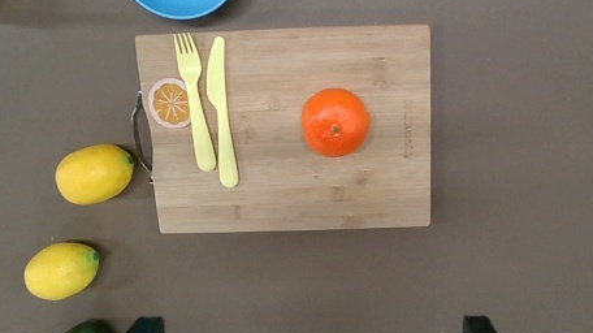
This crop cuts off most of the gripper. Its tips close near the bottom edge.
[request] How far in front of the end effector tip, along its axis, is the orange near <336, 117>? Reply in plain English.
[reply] The forward distance from the fingertips along the tool axis to the orange near <336, 117> is 0.365 metres.
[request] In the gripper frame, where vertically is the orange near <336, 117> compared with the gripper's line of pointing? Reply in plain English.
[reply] In the gripper's frame, the orange near <336, 117> sits relative to its pointing line, up or down, at 0.050 metres up.
